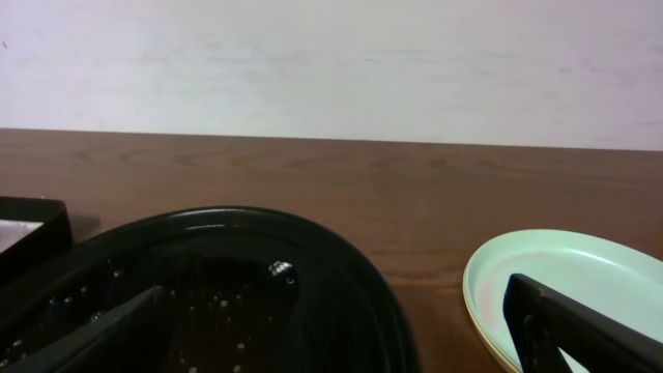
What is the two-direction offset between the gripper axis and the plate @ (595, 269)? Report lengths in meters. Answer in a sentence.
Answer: To center the plate @ (595, 269) on the tool axis, the gripper moves 0.251 meters to the right and 0.133 meters down.
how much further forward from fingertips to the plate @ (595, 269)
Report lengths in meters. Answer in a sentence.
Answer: The approach depth from the fingertips to the plate @ (595, 269) is about 0.184 meters.
